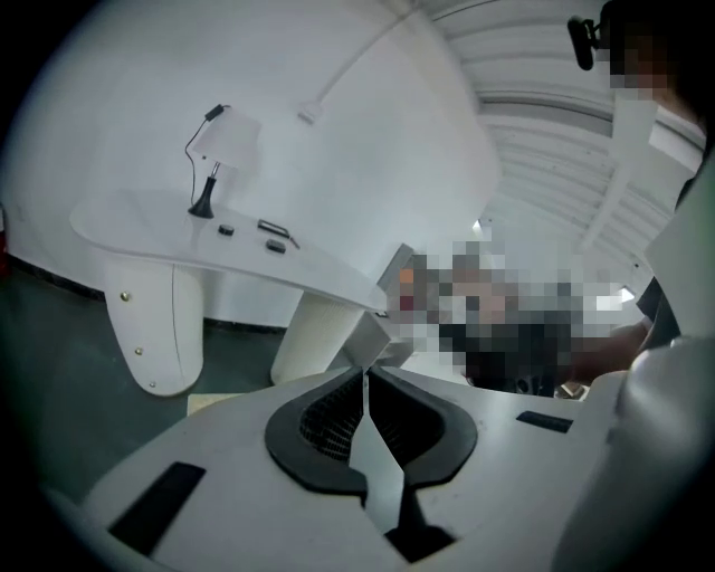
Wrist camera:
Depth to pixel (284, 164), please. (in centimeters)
63.1 cm from the camera.
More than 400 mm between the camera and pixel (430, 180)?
Yes.
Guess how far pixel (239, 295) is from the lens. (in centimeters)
The depth is 84.1 cm.
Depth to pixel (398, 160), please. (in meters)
0.863 m from the camera.
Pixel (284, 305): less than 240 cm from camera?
Yes.
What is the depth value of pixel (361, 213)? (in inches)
Somewhere near 37.8 in.
